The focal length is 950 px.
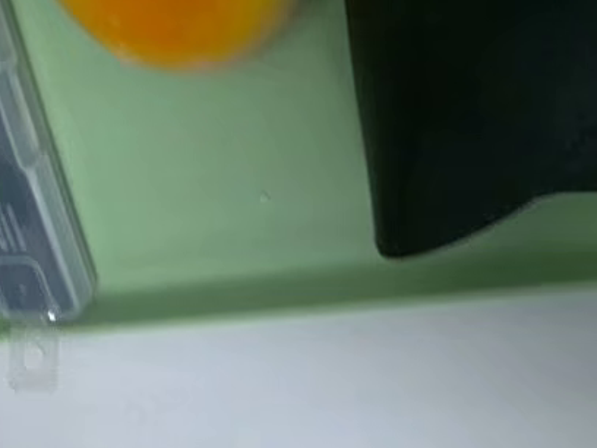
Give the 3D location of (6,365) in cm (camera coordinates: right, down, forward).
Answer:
(-9.9, 4.8, 31.9)

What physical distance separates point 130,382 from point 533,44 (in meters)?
0.180

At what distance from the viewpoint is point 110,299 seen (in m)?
0.284

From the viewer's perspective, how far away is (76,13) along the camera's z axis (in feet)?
0.695

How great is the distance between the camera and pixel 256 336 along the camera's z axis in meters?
0.279

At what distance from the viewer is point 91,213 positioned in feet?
0.894

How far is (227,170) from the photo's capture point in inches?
9.91

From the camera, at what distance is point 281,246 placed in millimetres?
258

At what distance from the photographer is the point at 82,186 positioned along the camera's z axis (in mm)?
269

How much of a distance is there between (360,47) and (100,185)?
105mm

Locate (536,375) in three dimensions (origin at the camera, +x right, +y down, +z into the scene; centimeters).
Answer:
(6.3, 4.0, 25.6)

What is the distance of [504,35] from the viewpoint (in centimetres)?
17.8

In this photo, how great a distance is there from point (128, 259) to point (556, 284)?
0.121 m

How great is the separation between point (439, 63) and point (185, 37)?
58 mm

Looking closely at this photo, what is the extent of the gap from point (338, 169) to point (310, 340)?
0.188 ft

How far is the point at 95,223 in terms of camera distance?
27.4 cm

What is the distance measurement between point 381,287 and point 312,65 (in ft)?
0.206

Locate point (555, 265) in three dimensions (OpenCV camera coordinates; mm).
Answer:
(63, 10, 236)
